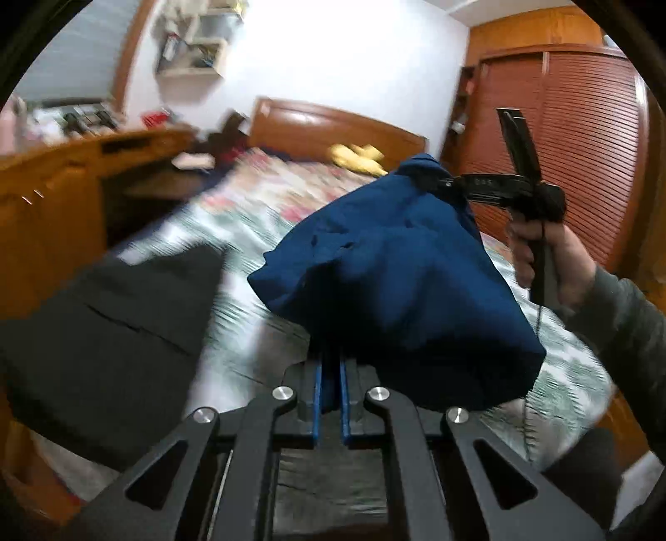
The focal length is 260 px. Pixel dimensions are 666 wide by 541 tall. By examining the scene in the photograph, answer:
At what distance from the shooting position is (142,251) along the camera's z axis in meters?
0.42

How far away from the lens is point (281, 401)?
7.4 cm

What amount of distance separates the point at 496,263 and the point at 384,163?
140.5 centimetres

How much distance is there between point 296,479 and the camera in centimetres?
17.6

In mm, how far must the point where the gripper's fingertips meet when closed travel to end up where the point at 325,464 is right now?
153

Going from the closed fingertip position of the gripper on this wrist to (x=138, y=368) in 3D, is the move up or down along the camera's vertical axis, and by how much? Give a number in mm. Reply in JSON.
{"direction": "down", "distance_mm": 48}

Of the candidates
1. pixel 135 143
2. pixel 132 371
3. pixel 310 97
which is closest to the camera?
pixel 132 371

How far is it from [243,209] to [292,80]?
1538 millimetres

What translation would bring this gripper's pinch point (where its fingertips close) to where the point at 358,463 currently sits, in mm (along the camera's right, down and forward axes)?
(27, 144, 67)

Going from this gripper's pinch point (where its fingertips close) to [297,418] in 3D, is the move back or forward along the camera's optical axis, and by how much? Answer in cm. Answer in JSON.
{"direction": "back", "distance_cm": 5.9}

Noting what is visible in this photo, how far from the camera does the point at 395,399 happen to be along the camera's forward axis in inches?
2.93

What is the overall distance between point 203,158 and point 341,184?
0.94m

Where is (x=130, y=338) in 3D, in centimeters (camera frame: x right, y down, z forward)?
(-19.7, 5.9, 18.9)

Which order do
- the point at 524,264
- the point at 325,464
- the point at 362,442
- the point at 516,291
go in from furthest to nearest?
the point at 516,291
the point at 524,264
the point at 325,464
the point at 362,442

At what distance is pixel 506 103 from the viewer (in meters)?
1.09

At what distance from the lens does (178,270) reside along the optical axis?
30.4cm

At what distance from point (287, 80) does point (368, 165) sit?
0.97 m

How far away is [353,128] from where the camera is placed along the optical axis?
178.6 cm

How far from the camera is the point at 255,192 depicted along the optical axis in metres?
1.00

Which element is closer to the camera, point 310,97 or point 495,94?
point 495,94

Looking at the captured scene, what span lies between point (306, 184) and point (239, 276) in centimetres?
102.2

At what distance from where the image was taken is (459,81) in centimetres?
159.9

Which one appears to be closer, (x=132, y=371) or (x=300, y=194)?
(x=132, y=371)

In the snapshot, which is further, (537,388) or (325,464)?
(537,388)

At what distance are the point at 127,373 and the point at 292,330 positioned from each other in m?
0.23

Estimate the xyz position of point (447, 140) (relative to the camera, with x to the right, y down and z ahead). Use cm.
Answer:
(104.8, -123.3, 189.3)

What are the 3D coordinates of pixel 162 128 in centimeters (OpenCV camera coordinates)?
(-99.4, -87.9, 107.7)
